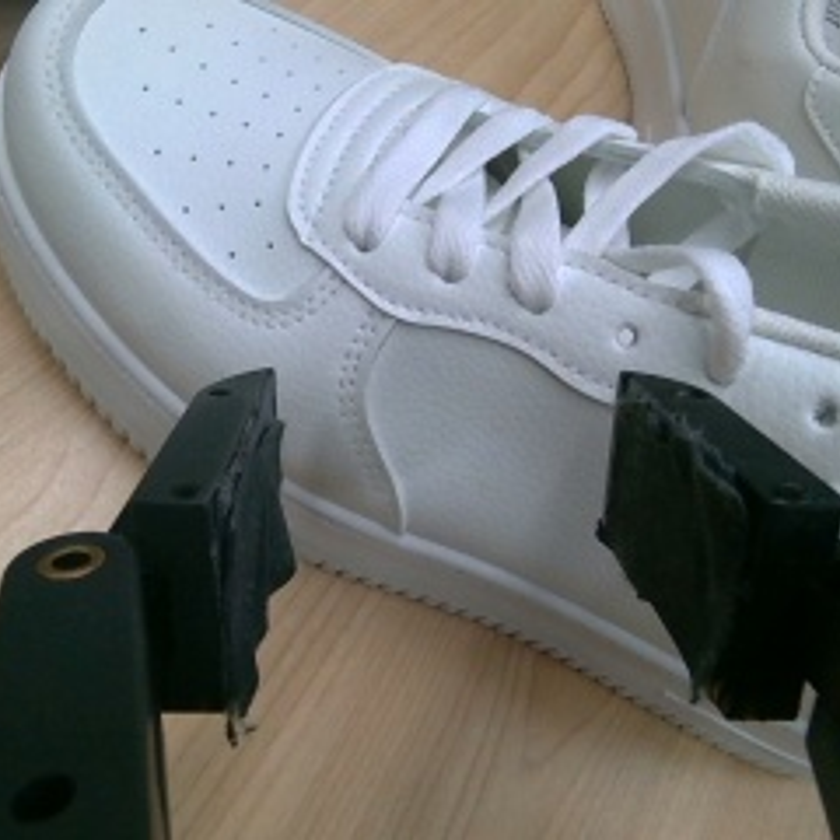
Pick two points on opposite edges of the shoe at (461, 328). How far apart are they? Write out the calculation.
Real span ≈ 10.4 cm
Edge pixels: (350, 573), (555, 124)
Span in pixels = √((555 − 350)² + (573 − 124)²) = 494 px
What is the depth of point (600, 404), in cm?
12.4
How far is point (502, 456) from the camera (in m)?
0.141
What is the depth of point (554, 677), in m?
0.187
